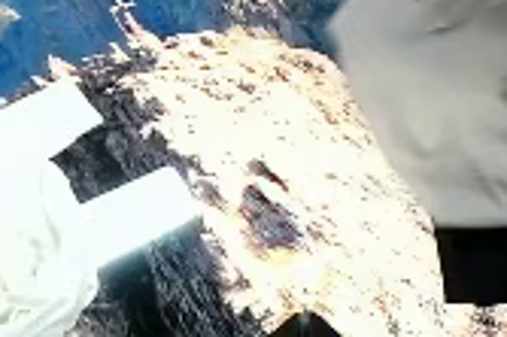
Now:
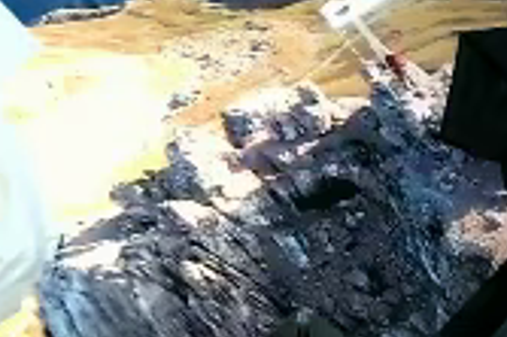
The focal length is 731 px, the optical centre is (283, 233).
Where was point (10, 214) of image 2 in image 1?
[56, 262]
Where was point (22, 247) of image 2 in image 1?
[64, 292]
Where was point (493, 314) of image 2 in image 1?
out of view
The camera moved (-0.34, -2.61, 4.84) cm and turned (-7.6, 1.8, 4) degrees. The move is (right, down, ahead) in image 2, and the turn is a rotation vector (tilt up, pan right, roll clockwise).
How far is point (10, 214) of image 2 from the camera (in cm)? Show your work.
Same point in image 1: (56, 262)
Lens distortion: small
With the camera's turn undone = (56, 262) rotated by (7.6, -1.8, -4) degrees = (29, 182)
Disparity in y = 182 - 214 = -32 px
Pixels from centre = 182 - 233 = -51 px
Depth = (focal length · move down - pixels from centre · move ahead) / disparity = (731 · (-2.61) - (-51) · 4.84) / (-32) = (-1907.91 - (-246.84)) / (-32) = -1661.07 / (-32) = 51.9 cm
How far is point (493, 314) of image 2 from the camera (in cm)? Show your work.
Same point in image 1: out of view, so can't triangulate
Depth by eye ≈ 72.1 cm
